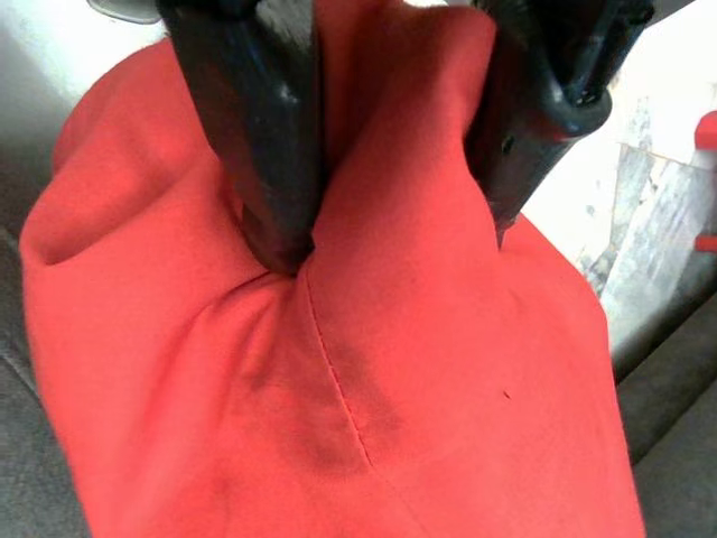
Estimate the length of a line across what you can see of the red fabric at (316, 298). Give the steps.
Actual size ≈ 14.2 cm
Opposite edges: (33, 349), (557, 255)
Apparent size = √((557 − 33)² + (349 − 255)²) = 532 px
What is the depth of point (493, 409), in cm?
7.8
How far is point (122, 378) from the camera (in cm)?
9.0
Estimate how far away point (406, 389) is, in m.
0.070
